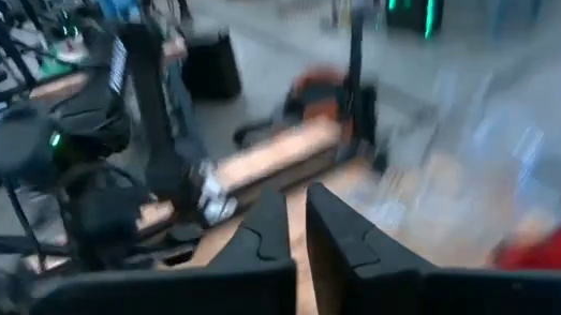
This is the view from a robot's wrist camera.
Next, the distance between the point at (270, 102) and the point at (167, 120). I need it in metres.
2.108 m
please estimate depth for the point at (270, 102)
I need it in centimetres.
265.6 cm
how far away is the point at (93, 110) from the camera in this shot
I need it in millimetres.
373 mm
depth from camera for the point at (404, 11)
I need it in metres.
3.248 m
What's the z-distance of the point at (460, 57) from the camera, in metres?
2.719 m
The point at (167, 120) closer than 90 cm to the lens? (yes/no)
yes
